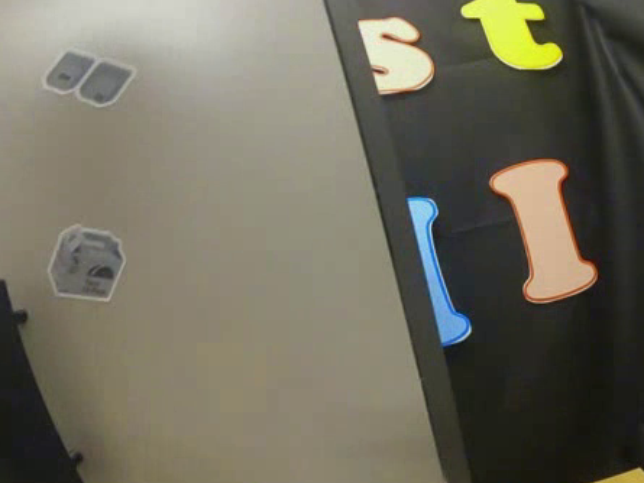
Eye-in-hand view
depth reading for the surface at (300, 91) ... 26cm
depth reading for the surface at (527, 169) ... 86cm
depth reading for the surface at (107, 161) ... 26cm
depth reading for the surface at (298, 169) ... 26cm
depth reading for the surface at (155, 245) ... 26cm
